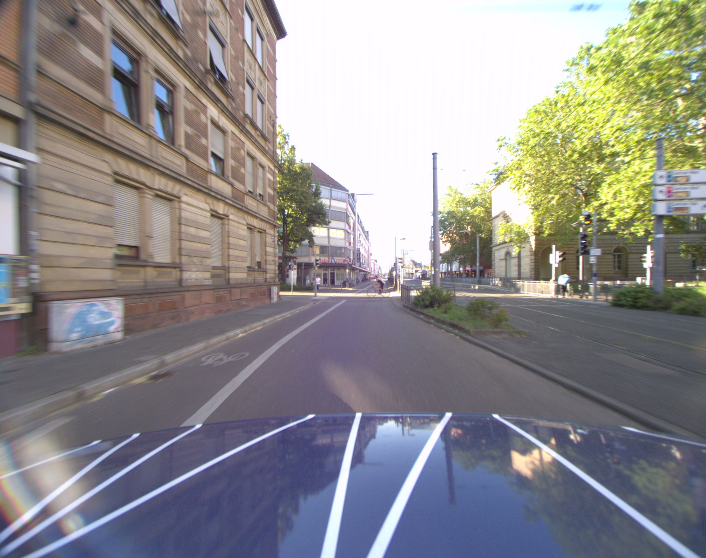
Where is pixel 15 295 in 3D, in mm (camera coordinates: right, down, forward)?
(-5864, 292, 4777)

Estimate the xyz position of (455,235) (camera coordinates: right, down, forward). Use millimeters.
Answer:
(19600, -8229, 50329)

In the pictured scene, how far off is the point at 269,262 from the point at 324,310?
4.74 meters

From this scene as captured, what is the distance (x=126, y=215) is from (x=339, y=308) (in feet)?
30.2

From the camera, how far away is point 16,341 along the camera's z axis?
500cm

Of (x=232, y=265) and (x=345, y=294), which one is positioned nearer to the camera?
(x=232, y=265)

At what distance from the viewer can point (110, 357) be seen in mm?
5541

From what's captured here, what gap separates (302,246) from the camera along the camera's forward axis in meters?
41.4

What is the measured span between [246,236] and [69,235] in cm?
797

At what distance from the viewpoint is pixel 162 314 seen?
824cm

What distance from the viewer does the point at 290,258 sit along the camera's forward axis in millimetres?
34278

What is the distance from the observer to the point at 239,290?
40.4 feet

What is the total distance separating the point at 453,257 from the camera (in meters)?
57.0

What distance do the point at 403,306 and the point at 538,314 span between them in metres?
6.32

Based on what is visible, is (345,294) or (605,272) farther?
(605,272)

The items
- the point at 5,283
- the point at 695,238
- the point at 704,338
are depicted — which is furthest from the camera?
the point at 695,238

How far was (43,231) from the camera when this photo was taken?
5441 mm

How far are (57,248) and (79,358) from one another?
7.58 feet

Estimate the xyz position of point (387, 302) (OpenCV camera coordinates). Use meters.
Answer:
(2.35, 1.61, 17.72)

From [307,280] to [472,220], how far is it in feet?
103

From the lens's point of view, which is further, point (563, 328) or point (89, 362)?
point (563, 328)

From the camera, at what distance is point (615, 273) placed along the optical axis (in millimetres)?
30871

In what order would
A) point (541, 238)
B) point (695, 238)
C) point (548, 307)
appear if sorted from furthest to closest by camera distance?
point (695, 238)
point (541, 238)
point (548, 307)
